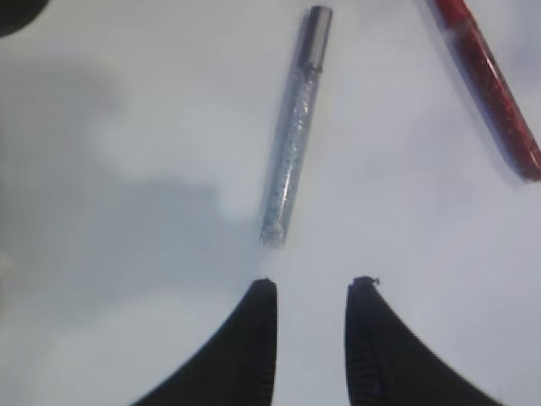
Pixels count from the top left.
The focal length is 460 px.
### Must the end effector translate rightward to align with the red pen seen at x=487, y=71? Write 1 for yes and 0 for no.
1

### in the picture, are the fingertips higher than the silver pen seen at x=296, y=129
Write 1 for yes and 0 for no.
0

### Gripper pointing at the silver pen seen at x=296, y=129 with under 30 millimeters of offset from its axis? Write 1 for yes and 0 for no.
1

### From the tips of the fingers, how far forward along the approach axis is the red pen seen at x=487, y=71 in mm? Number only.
151

